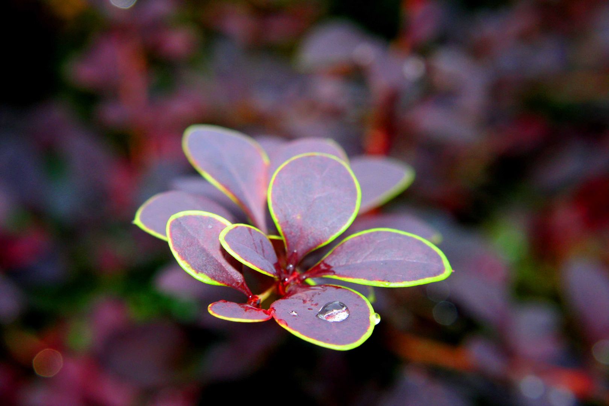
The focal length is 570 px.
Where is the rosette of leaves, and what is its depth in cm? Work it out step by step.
Location: (302, 230)
Edges: (161, 193), (441, 279)
Size in pixels = √((441 - 161)² + (279 - 193)²) = 293 px
Real size ≈ 4.1 cm
Depth = focal length · real size / size in pixels = 570 · 4.1 / 293 = 8.0 cm
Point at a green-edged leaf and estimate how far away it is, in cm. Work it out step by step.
Location: (385, 260)
Edges: (308, 271), (447, 260)
Size in pixels = √((447 - 308)² + (271 - 260)²) = 139 px
Real size ≈ 1.9 cm
Depth = focal length · real size / size in pixels = 570 · 1.9 / 139 = 7.8 cm
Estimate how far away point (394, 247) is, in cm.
7.9
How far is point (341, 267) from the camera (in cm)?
8.0
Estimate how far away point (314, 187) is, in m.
0.081
